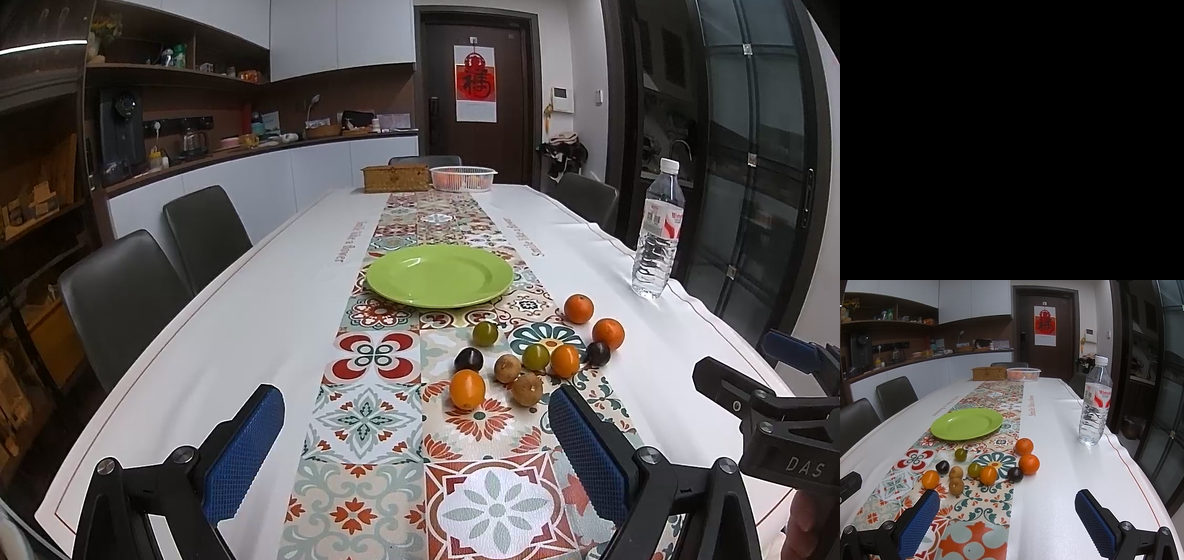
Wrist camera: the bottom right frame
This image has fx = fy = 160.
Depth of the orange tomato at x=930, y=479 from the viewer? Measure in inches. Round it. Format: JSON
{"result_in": 10}

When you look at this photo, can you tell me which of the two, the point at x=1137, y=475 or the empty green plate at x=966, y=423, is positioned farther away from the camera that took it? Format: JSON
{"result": "empty green plate at x=966, y=423"}

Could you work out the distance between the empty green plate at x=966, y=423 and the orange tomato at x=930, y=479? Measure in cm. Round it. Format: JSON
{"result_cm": 26}

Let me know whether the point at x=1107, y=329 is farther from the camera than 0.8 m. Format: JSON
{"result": true}

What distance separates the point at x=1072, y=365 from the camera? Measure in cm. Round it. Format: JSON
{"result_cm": 231}

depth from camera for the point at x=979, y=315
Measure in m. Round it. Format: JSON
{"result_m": 1.81}

